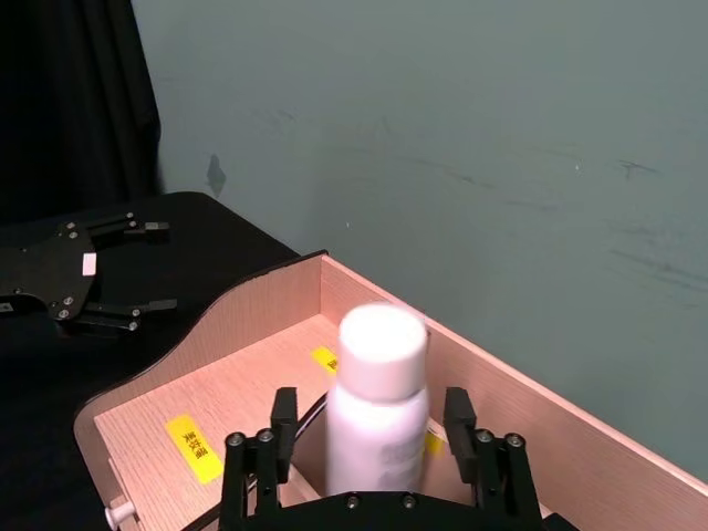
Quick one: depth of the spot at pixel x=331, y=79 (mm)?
467 mm

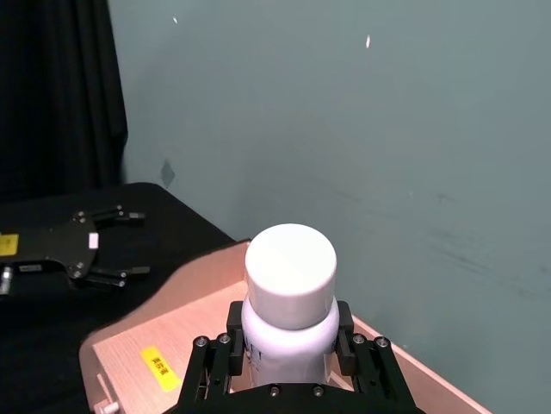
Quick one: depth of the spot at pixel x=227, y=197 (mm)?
651 mm

